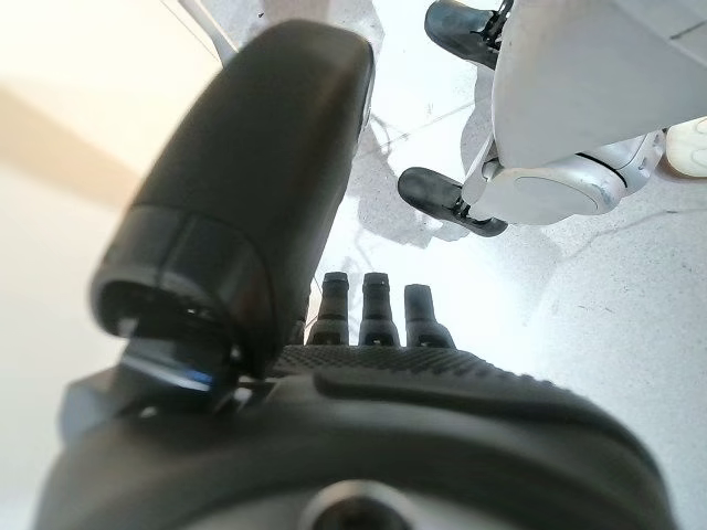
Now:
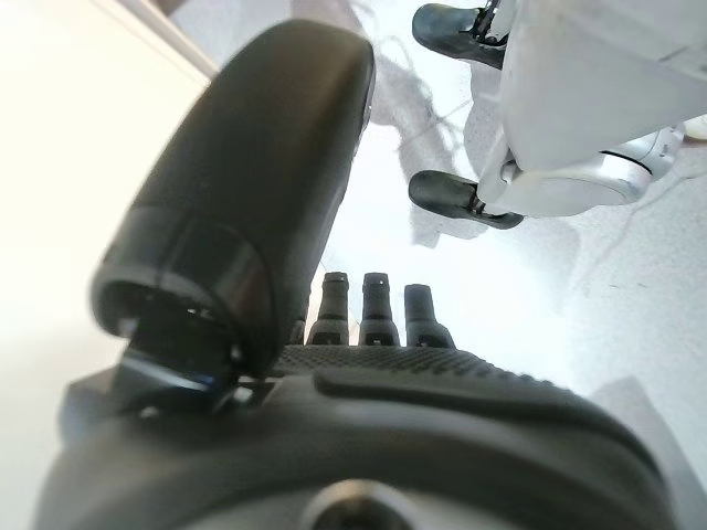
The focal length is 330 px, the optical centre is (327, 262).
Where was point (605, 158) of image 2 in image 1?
[584, 162]
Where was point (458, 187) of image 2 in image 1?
[447, 187]
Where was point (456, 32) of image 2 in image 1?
[468, 32]
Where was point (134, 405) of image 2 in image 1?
on the gripper
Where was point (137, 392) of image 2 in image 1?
on the gripper
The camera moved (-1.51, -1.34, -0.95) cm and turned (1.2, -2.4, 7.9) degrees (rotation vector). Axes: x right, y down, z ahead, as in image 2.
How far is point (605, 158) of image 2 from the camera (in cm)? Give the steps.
In image 1: (584, 162)
Lens distortion: small
Corrected for the turn = (584, 162) rotated by (-1.2, 2.4, -7.9) degrees = (589, 130)
Shift in y = 130 − 158 = -28 px
Pixels from centre = 130 − 262 = -132 px
Depth = (focal length × move down − pixels from centre × move ahead) / shift = (330 × (-1.34) − (-132) × (-0.95)) / (-28) = (-442.2 − 125.4) / (-28) = -567.6 / (-28) = 20.3 cm
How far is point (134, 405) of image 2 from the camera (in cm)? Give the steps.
In image 1: it moves with the camera, so can't triangulate
Depth ≈ 5.3 cm
